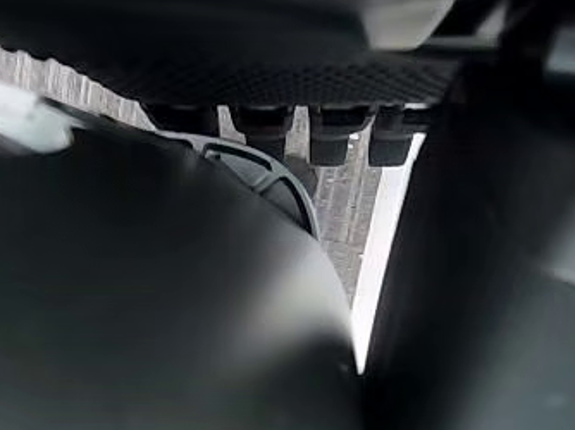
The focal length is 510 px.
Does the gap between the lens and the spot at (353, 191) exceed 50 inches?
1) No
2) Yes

1)

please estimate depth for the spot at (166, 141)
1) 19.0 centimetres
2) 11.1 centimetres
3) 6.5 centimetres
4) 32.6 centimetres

2)

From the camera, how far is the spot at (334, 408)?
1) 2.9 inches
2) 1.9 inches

1)

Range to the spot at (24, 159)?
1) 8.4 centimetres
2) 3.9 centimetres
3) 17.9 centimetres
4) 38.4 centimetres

1)

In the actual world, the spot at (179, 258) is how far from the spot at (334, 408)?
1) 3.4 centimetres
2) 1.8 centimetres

1)

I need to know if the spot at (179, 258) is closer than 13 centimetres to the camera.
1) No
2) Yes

2)

